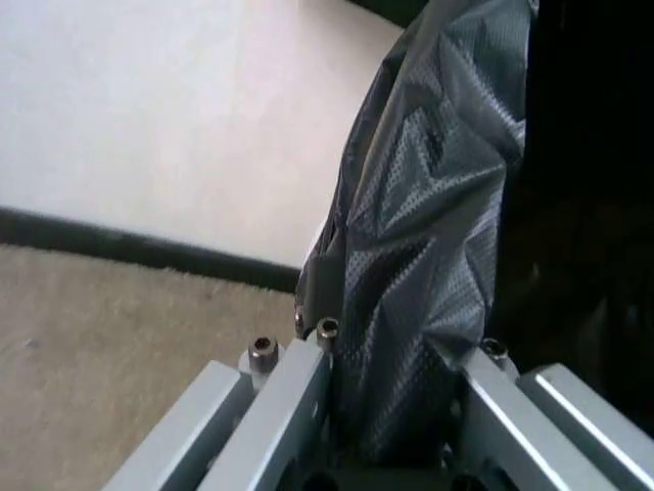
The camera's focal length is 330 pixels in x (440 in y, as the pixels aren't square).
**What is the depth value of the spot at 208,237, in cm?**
54.8 cm or so.

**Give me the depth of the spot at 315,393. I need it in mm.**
Roughly 81 mm from the viewpoint.

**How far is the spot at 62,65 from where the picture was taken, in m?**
Roughly 0.377 m.

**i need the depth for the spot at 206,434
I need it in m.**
The spot at 206,434 sits about 0.068 m away.

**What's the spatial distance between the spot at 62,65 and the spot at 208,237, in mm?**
250 mm

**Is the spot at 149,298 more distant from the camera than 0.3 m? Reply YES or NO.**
YES

